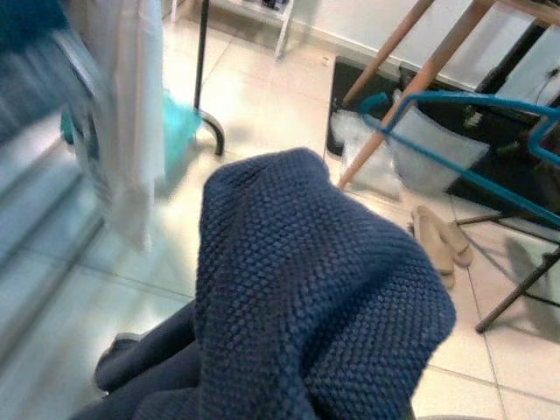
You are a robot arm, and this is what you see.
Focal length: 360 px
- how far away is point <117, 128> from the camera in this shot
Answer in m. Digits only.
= 0.572
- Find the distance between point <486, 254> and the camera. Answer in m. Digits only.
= 1.324
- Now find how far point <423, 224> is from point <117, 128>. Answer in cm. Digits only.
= 108.4
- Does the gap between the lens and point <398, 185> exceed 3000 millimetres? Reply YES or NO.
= NO
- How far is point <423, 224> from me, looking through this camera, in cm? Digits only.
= 129.9
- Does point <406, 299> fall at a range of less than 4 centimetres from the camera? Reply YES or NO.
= NO
